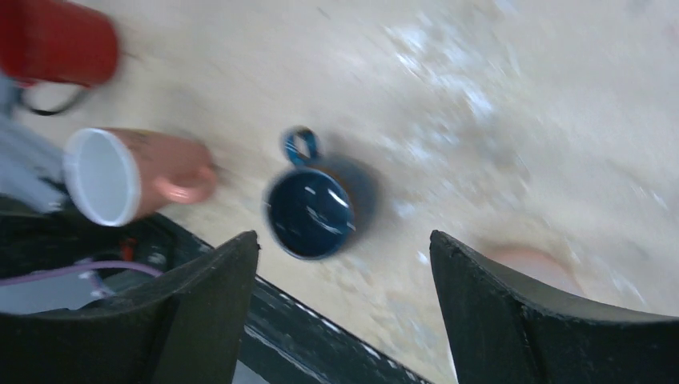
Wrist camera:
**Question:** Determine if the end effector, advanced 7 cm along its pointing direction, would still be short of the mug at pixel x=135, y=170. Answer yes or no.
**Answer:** yes

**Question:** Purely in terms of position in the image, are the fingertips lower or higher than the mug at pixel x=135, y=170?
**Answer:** In the image, the fingertips appear lower than the mug at pixel x=135, y=170.

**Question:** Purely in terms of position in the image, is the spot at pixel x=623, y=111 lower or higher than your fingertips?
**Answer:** In the image, the spot at pixel x=623, y=111 appears higher than the fingertips.

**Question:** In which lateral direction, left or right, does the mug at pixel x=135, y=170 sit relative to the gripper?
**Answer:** Left, that's it.

